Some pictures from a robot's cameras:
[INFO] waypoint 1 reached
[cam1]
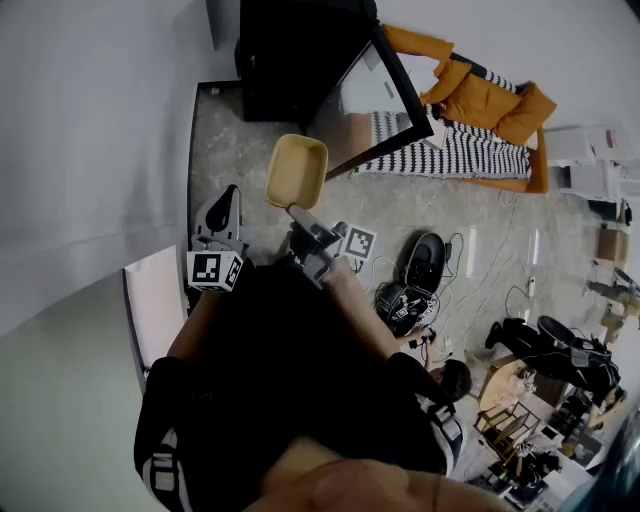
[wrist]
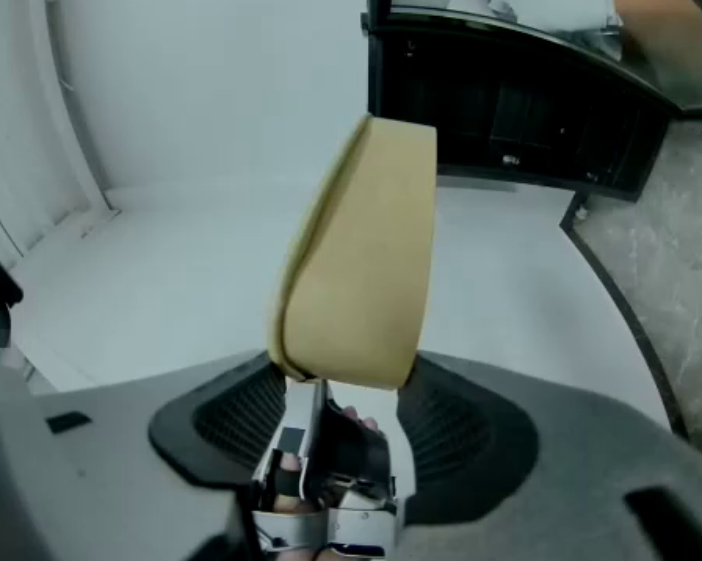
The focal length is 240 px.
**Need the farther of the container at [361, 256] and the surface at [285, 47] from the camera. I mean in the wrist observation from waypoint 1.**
surface at [285, 47]

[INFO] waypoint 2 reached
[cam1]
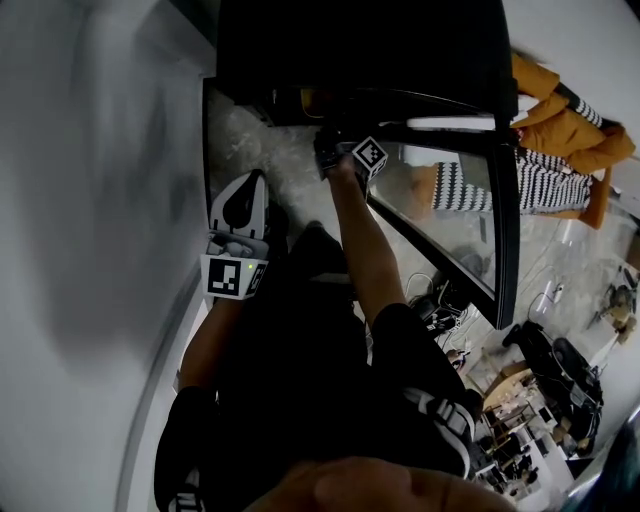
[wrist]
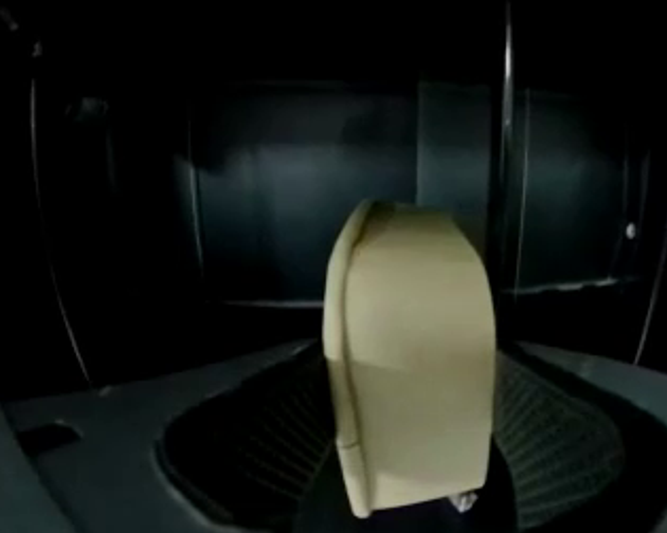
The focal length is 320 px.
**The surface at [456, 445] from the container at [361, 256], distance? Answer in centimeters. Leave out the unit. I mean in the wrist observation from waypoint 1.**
8.1

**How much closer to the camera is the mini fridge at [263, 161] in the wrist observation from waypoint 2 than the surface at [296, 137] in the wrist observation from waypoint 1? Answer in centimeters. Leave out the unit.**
49.2

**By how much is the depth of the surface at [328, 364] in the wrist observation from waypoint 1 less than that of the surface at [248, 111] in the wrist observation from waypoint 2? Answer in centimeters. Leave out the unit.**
24.8

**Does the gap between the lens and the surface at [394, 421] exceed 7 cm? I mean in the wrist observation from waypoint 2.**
yes

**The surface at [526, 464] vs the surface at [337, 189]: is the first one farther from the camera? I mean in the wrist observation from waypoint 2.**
no

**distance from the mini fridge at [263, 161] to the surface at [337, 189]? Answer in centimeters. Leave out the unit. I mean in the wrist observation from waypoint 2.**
9.4

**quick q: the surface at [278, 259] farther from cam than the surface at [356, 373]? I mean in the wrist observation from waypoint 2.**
yes

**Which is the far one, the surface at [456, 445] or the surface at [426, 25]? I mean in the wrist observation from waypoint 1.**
surface at [426, 25]

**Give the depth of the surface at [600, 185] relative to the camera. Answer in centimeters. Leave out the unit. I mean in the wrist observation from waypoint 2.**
31.8

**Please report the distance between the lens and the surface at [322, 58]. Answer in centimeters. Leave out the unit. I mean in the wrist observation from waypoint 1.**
62.2

